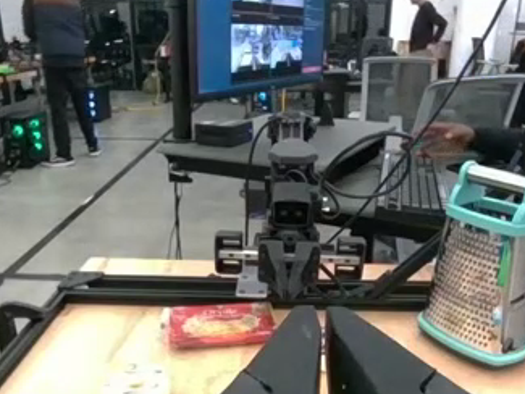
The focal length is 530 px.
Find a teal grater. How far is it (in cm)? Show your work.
Location: (483, 260)
Endpoints: (471, 359), (513, 173)
Size in the image = sqrt((513 - 471)^2 + (359 - 173)^2) = 191 px
True size ≈ 24.8 cm
Distance = focal length * true size / size in the image = 530 * 24.8 / 191 = 68.8 cm
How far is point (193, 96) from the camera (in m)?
1.169
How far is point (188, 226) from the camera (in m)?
3.344
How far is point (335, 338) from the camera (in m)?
0.093
